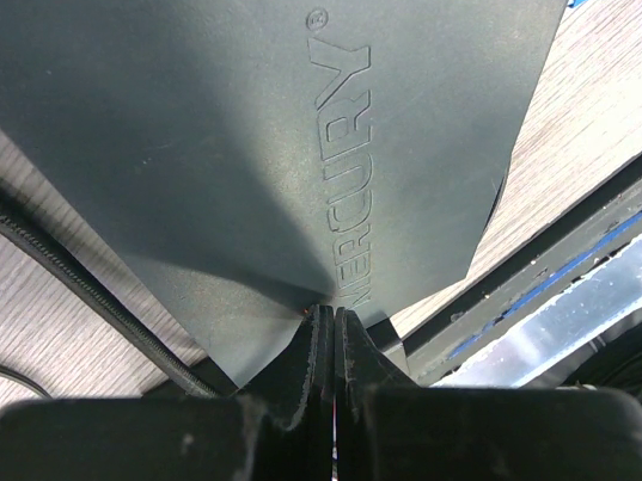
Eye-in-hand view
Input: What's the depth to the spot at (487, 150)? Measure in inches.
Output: 5 in
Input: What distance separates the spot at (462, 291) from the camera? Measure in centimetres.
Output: 29 cm
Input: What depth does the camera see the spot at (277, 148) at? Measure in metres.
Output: 0.09 m
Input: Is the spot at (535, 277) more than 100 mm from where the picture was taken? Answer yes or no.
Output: Yes
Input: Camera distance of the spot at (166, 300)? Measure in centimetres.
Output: 11 cm
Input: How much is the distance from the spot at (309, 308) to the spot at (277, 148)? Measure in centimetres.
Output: 6 cm
